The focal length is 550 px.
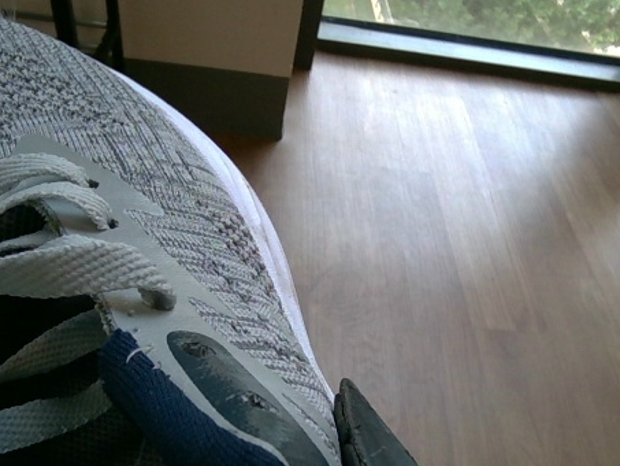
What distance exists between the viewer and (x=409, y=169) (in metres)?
0.953

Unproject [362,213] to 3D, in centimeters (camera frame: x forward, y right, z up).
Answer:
(84.9, 7.9, 2.9)

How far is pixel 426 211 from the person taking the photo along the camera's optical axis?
87.8cm

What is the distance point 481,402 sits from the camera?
651mm

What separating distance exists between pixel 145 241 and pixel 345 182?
2.639ft

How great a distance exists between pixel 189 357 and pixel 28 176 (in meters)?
0.058

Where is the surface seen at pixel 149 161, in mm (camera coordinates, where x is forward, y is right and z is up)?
(136, -40, 18)

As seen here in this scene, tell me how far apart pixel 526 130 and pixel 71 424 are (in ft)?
3.829

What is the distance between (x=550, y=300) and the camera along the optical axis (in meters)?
0.789

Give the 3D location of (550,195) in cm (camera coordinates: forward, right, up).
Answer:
(97.7, 41.9, 6.4)

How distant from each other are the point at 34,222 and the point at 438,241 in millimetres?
774

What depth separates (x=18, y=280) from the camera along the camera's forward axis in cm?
7.8

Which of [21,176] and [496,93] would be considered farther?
[496,93]

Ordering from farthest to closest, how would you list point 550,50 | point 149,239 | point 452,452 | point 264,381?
point 550,50 → point 452,452 → point 149,239 → point 264,381

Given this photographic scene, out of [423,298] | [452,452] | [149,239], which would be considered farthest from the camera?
[423,298]

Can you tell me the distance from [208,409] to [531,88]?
4.465 feet

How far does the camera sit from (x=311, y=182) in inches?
34.57

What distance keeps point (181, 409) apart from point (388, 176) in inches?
34.89

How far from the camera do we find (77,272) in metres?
0.076

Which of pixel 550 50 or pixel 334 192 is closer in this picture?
pixel 334 192

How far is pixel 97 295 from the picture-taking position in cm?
7.8

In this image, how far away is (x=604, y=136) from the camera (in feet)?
3.865

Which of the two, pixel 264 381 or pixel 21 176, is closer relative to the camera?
pixel 264 381
